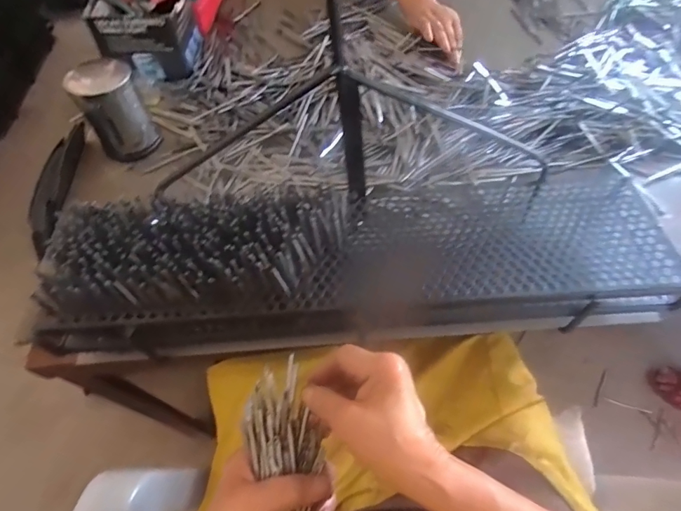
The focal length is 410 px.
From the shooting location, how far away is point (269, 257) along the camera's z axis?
0.372 meters

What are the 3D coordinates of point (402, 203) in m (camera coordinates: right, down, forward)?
(0.069, -0.057, 0.453)

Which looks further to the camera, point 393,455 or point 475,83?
point 475,83

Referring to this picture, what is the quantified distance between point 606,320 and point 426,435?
273 millimetres

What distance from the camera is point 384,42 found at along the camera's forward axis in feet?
2.317

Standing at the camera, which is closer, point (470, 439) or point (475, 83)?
point (470, 439)

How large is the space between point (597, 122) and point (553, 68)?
0.109 meters

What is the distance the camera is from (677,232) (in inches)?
20.40

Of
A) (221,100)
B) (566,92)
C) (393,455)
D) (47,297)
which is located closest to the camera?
(393,455)

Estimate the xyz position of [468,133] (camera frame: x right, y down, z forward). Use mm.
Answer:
(183, -174, 579)

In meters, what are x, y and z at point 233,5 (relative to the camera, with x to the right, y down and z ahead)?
(-0.204, -0.477, 0.800)

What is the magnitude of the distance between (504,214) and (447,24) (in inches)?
15.39

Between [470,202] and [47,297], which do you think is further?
[470,202]

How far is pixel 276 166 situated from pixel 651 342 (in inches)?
35.02

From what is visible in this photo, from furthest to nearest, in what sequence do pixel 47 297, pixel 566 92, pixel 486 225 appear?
pixel 566 92 > pixel 486 225 > pixel 47 297

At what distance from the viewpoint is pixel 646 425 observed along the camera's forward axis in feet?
2.796

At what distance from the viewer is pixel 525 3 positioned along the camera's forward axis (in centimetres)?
78.0

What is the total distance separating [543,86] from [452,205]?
29.8cm

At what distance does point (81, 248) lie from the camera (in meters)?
0.395

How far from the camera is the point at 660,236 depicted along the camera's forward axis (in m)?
0.385

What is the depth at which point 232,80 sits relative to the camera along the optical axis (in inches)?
26.74

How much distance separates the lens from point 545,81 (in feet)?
1.988

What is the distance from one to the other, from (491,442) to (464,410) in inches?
1.59
